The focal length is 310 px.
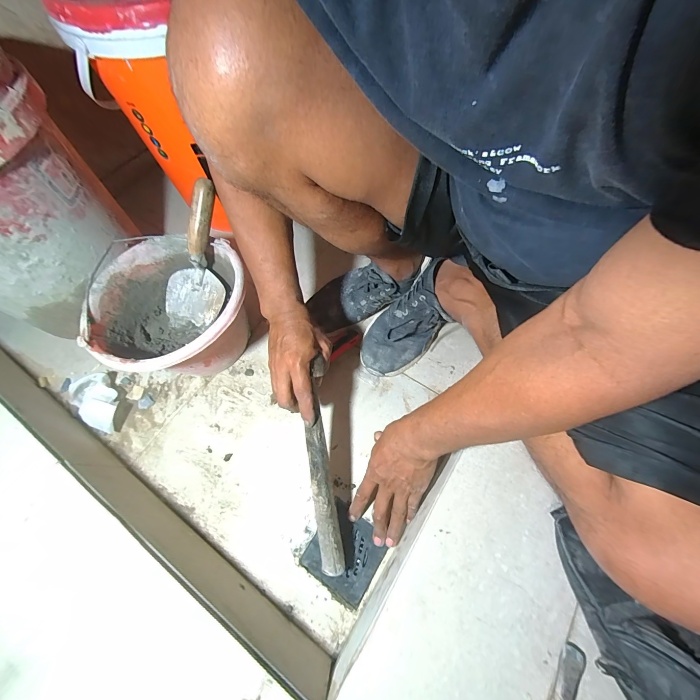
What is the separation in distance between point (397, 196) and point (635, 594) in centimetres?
39.0

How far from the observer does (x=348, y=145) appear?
231 mm

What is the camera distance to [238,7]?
168mm

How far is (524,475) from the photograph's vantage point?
0.380 m

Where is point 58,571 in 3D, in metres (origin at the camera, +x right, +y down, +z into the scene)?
(-0.341, 0.259, 0.356)

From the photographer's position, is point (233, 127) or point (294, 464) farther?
point (294, 464)

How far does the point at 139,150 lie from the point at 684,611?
1.225 meters

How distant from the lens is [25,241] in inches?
17.07

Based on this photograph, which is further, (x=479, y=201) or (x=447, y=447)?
(x=447, y=447)

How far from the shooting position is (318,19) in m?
0.178

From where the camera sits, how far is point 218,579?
16.05 inches

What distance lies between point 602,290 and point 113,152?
1.008 metres

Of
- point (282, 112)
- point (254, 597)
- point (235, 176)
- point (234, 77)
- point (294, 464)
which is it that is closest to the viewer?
point (234, 77)

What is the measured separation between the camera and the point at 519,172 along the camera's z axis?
20.4cm

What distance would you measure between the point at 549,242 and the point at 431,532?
1.085 feet

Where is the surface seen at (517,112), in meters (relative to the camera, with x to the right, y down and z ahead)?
(0.095, -0.135, 0.173)

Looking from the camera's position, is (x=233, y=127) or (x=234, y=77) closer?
(x=234, y=77)

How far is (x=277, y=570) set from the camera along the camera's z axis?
1.462 feet

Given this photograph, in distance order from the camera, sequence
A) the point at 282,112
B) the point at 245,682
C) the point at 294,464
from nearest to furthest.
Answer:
the point at 282,112, the point at 245,682, the point at 294,464

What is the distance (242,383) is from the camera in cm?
57.1

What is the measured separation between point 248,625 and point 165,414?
0.355 metres

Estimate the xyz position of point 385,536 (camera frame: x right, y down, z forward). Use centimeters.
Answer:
(5.3, 27.6, 45.0)

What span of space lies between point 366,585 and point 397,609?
0.125 m
